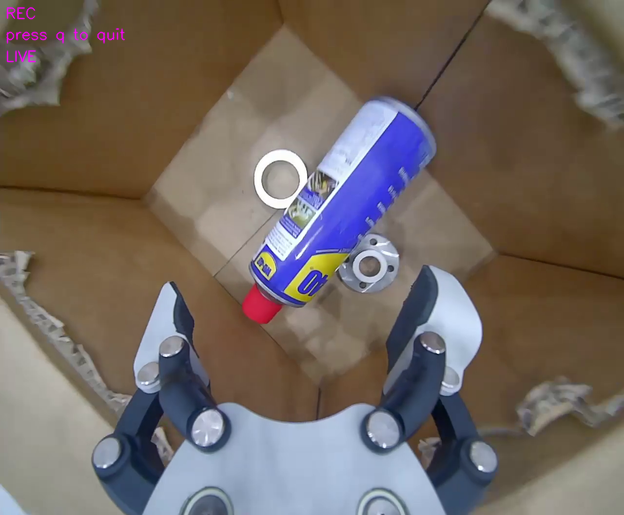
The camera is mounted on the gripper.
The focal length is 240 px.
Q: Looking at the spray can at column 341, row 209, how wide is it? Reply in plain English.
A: Measured across, the spray can at column 341, row 209 comes to 5.7 cm.
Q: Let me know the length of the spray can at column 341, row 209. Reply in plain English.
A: The length of the spray can at column 341, row 209 is about 15.4 cm.
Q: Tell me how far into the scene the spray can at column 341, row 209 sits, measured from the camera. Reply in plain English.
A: The spray can at column 341, row 209 has a depth from the camera of 15.9 cm.
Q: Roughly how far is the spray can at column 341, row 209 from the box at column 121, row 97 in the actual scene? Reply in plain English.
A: From the spray can at column 341, row 209 to the box at column 121, row 97 it is 16.6 cm.
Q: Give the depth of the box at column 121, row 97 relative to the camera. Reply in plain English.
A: Seen from the camera, the box at column 121, row 97 lies at a depth of 15.1 cm.
